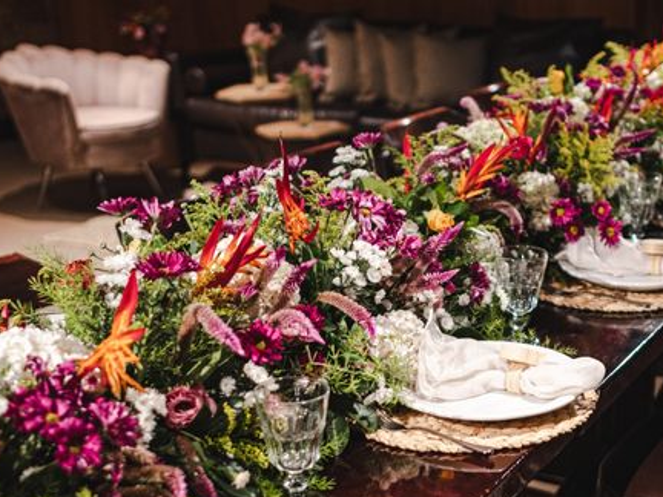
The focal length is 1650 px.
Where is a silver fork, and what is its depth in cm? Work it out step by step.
Pixel: (436, 433)
Endpoints: (378, 416), (493, 451)
Apparent size = sqrt((493 - 378)^2 + (451 - 416)^2) = 120 px
Physical size: about 15.2 cm
Depth = focal length * physical size / apparent size = 1650 * 15.2 / 120 = 209.0 cm
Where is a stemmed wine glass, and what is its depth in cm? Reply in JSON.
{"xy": [295, 434], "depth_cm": 186.1}
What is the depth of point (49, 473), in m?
1.670
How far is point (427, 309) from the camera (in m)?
2.206
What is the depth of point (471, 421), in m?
2.080
